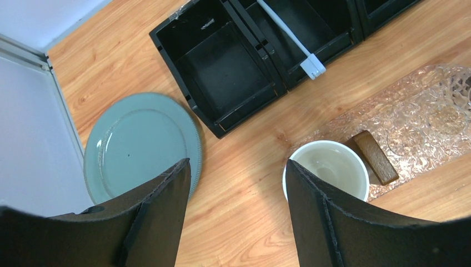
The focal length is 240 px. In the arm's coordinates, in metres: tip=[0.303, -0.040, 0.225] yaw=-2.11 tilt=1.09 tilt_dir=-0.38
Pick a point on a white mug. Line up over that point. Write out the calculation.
White mug: pixel (328, 167)
Where the gripper would land: (279, 173)
Offset right in the image ≈ 0.063 m
Offset up in the image ≈ 0.005 m
Image right, in the arm's axes = (cos(yaw), sin(yaw)) = (cos(-2.11), sin(-2.11)) = (-0.513, -0.858)
Image up, in the arm's axes = (-sin(yaw), cos(yaw)) = (0.858, -0.513)
Move = offset right × image right + offset up × image up = 0.063 × (-0.513, -0.858) + 0.005 × (0.858, -0.513) = (-0.028, -0.057) m
Goal = tip + move = (0.303, -0.040) + (-0.028, -0.057) = (0.275, -0.097) m
Length of the move = √((-0.028)² + (-0.057)²) = 0.064 m
Lined up before moving (within 0.02 m)? 0.064 ≥ 0.02, so no
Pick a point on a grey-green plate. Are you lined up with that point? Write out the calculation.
Grey-green plate: pixel (139, 144)
Where the gripper would land: (279, 173)
Offset right in the image ≈ -0.237 m
Offset up in the image ≈ 0.045 m
Image right, in the arm's axes = (cos(yaw), sin(yaw)) = (cos(-2.11), sin(-2.11)) = (-0.513, -0.858)
Image up, in the arm's axes = (-sin(yaw), cos(yaw)) = (0.858, -0.513)
Move = offset right × image right + offset up × image up = -0.237 × (-0.513, -0.858) + 0.045 × (0.858, -0.513) = (0.160, 0.180) m
Goal = tip + move = (0.303, -0.040) + (0.160, 0.180) = (0.463, 0.140) m
Length of the move = √(0.160² + 0.180²) = 0.241 m
Lined up (within 0.02 m)? 0.241 ≥ 0.02, so no
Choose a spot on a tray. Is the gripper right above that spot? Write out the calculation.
Tray: pixel (422, 111)
Where the gripper would land: (279, 173)
Offset right in the image ≈ 0.192 m
Offset up in the image ≈ 0.082 m
Image right, in the arm's axes = (cos(yaw), sin(yaw)) = (cos(-2.11), sin(-2.11)) = (-0.513, -0.858)
Image up, in the arm's axes = (-sin(yaw), cos(yaw)) = (0.858, -0.513)
Move = offset right × image right + offset up × image up = 0.192 × (-0.513, -0.858) + 0.082 × (0.858, -0.513) = (-0.028, -0.207) m
Goal = tip + move = (0.303, -0.040) + (-0.028, -0.207) = (0.275, -0.247) m
Length of the move = √((-0.028)² + (-0.207)²) = 0.209 m
Lined up (within 0.02 m)? 0.209 ≥ 0.02, so no
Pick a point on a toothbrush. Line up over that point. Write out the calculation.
Toothbrush: pixel (289, 36)
Where the gripper would land: (279, 173)
Offset right in the image ≈ 0.022 m
Offset up in the image ≈ 0.191 m
Image right, in the arm's axes = (cos(yaw), sin(yaw)) = (cos(-2.11), sin(-2.11)) = (-0.513, -0.858)
Image up, in the arm's axes = (-sin(yaw), cos(yaw)) = (0.858, -0.513)
Move = offset right × image right + offset up × image up = 0.022 × (-0.513, -0.858) + 0.191 × (0.858, -0.513) = (0.153, -0.117) m
Goal = tip + move = (0.303, -0.040) + (0.153, -0.117) = (0.456, -0.157) m
Length of the move = √(0.153² + (-0.117)²) = 0.193 m
Lined up before moving (within 0.02 m)? 0.193 ≥ 0.02, so no
